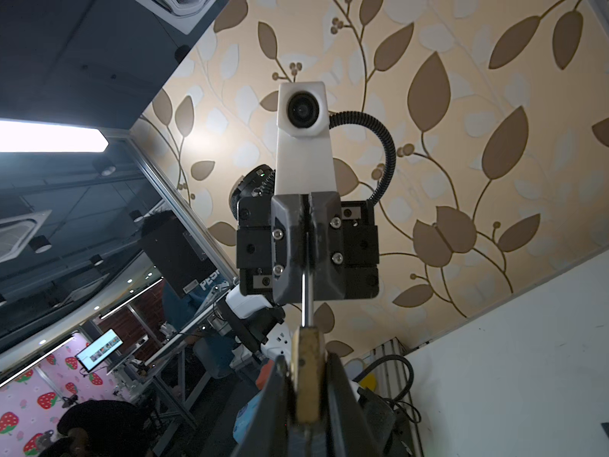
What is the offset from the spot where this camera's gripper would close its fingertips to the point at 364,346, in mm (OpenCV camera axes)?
(183, 286, 688)

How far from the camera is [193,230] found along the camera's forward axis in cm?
78.9

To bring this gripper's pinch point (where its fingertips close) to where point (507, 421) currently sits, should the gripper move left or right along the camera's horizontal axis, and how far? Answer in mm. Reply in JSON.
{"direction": "right", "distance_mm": 332}

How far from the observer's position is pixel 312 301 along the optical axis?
10.2cm

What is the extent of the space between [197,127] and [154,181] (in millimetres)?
209

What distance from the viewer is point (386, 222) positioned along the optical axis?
680 mm

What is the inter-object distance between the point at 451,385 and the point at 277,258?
565mm

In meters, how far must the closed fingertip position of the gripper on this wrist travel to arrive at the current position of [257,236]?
0.105

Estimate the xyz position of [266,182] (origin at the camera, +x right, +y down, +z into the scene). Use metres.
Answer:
(-0.039, -0.044, 0.262)

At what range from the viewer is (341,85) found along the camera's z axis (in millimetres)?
620

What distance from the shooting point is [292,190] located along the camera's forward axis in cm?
19.2

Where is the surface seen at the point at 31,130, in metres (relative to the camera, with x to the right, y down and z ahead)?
(-0.540, -0.182, 0.510)

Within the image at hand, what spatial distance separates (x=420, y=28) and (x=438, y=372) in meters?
0.724

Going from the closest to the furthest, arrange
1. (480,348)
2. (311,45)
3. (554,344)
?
(554,344), (480,348), (311,45)

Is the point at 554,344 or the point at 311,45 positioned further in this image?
the point at 311,45

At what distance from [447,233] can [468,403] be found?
0.348 metres

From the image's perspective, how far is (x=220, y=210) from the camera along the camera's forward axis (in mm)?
770

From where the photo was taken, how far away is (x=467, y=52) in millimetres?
554

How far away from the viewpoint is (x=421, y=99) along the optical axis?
0.593 m

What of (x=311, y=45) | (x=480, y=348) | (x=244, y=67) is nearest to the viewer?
(x=480, y=348)

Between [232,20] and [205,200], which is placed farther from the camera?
[205,200]

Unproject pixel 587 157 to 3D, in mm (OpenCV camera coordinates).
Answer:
(632, -149, 556)

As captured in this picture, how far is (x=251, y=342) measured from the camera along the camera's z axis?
0.483 m

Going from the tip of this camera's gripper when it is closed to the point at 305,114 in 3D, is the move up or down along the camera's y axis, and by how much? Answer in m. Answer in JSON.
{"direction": "up", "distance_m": 0.122}

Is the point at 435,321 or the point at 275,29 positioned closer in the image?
the point at 275,29

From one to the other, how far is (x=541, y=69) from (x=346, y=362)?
855mm

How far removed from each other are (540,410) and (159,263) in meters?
0.969
